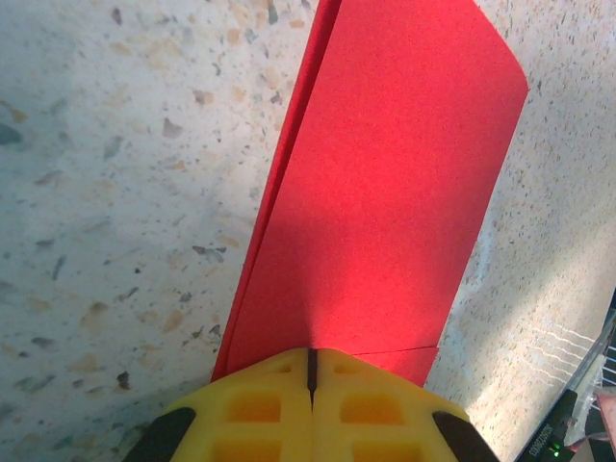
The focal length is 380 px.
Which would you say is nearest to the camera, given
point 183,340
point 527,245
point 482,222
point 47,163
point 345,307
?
point 47,163

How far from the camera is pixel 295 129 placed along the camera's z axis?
0.074m

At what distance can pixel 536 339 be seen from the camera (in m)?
0.254

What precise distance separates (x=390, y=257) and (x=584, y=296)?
0.327m

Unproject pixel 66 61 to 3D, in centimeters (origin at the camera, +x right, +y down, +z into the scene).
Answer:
(-3.1, -2.2, 4.7)

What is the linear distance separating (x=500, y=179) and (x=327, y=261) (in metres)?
0.095

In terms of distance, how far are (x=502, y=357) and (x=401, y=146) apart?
173mm

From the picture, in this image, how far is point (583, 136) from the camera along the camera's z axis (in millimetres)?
209

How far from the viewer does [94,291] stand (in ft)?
0.186

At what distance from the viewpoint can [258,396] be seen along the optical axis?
0.232 feet

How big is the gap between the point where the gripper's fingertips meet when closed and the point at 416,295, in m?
0.048

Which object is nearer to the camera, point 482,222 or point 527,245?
point 482,222

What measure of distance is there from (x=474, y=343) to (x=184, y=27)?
6.85 inches

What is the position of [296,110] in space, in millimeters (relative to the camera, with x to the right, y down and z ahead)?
(-2, -24, 73)

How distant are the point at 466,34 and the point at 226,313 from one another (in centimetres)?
9.8

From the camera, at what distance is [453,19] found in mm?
98

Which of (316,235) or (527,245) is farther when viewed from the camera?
(527,245)

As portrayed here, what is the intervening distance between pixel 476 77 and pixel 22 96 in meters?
0.115

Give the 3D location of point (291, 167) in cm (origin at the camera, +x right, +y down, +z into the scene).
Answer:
(-0.3, -1.3, 7.6)

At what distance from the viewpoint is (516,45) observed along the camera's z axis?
12.8cm

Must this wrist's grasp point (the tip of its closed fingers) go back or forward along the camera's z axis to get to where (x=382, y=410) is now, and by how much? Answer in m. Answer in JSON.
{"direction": "back", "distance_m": 0.022}

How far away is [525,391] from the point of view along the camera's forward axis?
27.3 cm

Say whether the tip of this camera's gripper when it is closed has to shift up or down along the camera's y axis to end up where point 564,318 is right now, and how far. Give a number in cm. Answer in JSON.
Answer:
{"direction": "down", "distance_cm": 3.7}

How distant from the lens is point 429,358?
144 millimetres

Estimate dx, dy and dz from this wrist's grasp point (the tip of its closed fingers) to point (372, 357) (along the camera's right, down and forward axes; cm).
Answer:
(1.9, 0.5, 2.2)

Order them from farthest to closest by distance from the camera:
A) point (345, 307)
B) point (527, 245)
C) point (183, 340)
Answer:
point (527, 245) → point (345, 307) → point (183, 340)

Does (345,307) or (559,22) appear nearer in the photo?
(345,307)
